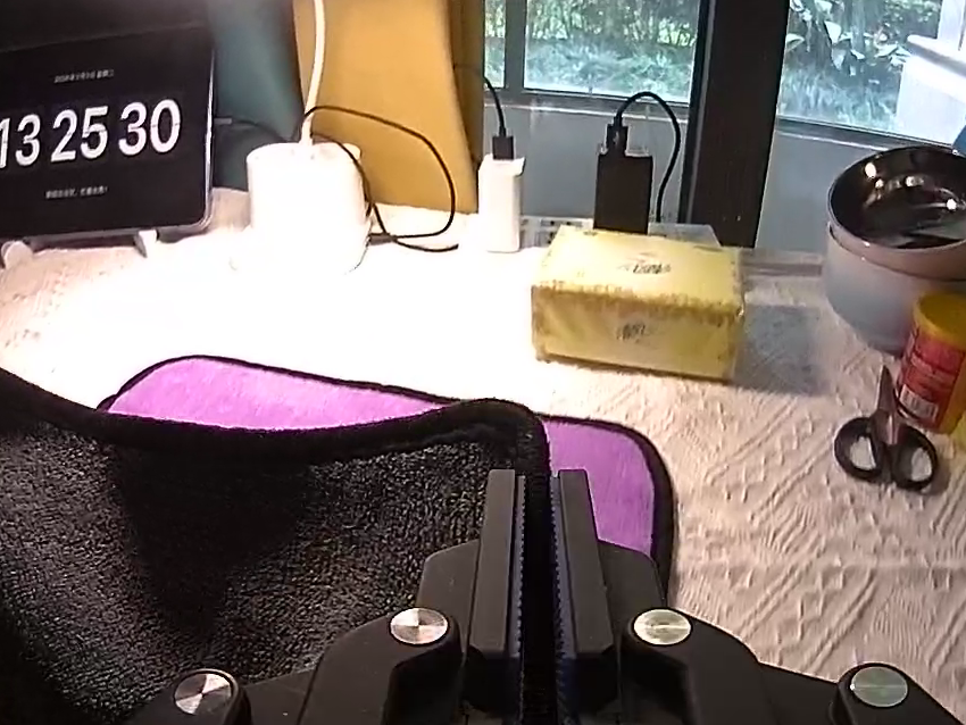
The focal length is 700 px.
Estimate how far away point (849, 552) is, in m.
0.28
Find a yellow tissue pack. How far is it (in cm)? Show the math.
Position in the image: (646, 302)
Edges: (532, 288), (743, 314)
Size in pixels = √((743 − 532)² + (314 − 288)²) = 213 px
Actual size ≈ 11.9 cm
Depth = focal length × actual size / size in pixels = 700 × 11.9 / 213 = 39.1 cm
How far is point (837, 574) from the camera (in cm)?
26.6
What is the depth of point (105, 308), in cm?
43.7
